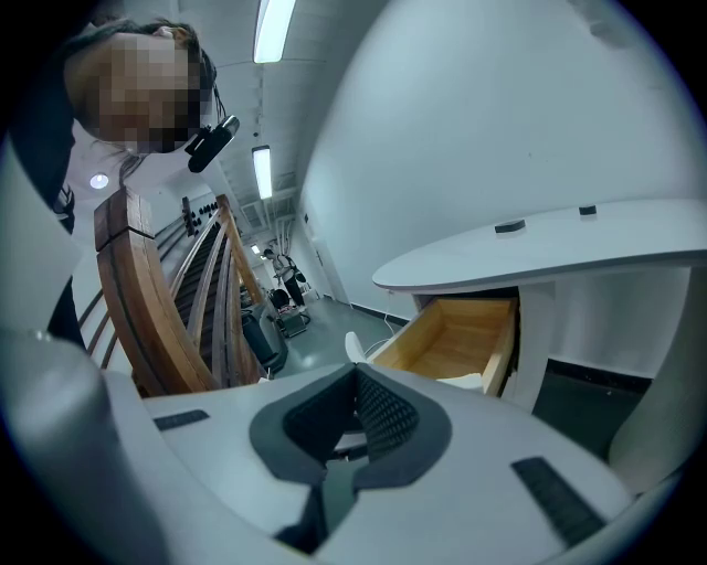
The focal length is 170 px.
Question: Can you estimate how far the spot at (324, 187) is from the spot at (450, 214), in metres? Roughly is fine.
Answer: 1.61 m

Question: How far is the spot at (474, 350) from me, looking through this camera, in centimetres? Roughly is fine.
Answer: 34 cm

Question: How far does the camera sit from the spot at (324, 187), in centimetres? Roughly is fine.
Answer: 185 cm

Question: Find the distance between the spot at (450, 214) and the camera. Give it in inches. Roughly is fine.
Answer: 30 in

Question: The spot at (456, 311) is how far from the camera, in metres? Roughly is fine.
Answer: 0.41 m

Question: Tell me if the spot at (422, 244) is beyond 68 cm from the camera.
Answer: yes

